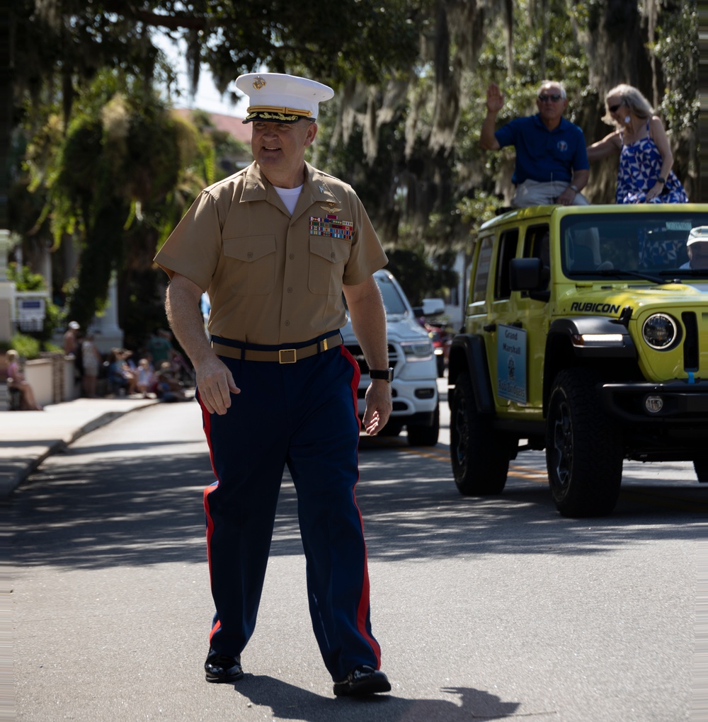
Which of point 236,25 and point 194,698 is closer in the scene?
point 194,698

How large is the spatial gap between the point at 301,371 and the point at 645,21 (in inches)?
685

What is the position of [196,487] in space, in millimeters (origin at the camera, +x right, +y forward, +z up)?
(-1441, 12539, -1156)

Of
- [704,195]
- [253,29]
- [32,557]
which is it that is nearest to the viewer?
[704,195]

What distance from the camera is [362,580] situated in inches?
183

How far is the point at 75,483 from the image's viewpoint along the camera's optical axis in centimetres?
1361

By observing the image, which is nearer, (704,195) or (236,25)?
(704,195)

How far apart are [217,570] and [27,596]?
2572mm

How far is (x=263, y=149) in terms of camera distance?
186 inches

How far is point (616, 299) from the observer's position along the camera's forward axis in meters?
8.41

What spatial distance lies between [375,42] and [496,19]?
7.13 meters

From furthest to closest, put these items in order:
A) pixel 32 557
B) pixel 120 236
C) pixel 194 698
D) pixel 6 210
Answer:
pixel 120 236
pixel 32 557
pixel 194 698
pixel 6 210

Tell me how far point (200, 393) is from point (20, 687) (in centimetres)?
136

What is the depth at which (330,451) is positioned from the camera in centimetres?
471

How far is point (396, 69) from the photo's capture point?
16688 millimetres

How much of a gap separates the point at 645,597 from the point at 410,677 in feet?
5.03

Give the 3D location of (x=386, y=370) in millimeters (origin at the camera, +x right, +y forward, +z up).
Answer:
(119, 5070, -35)

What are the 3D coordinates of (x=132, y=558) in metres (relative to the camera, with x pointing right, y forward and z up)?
(-1.32, 8.20, -1.18)

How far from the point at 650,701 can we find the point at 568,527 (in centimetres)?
384

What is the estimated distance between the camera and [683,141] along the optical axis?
19938 mm

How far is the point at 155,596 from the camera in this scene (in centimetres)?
677

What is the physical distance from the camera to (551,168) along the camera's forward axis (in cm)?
1010

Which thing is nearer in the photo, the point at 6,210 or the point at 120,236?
the point at 6,210
